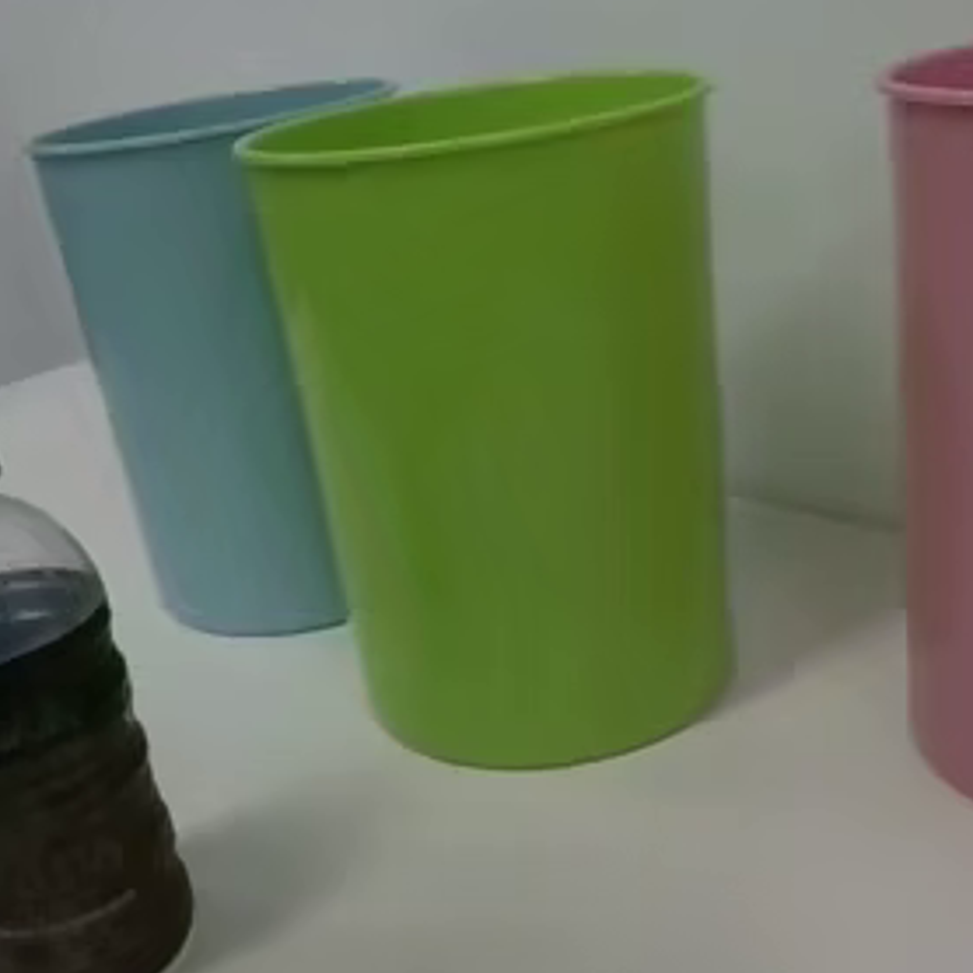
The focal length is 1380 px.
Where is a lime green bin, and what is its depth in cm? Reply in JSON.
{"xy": [505, 365], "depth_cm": 44.2}
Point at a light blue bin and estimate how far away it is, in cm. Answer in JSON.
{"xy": [162, 246], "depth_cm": 55.5}
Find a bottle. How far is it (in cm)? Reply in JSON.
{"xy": [5, 684], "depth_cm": 36.5}
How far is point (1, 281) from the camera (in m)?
1.248
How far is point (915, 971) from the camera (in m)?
0.388
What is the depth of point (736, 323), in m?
0.667
